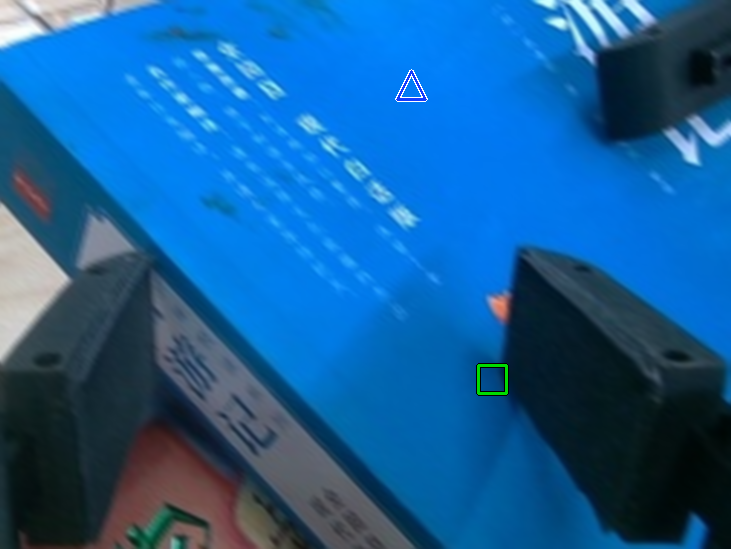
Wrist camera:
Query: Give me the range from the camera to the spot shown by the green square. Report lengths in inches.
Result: The distance from the camera to the spot shown by the green square comes out to 4.0 inches.
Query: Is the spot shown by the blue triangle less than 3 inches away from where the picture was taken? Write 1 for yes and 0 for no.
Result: 0
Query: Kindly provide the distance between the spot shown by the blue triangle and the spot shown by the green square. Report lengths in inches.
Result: The distance separating the spot shown by the blue triangle and the spot shown by the green square is roughly 2.7 inches.
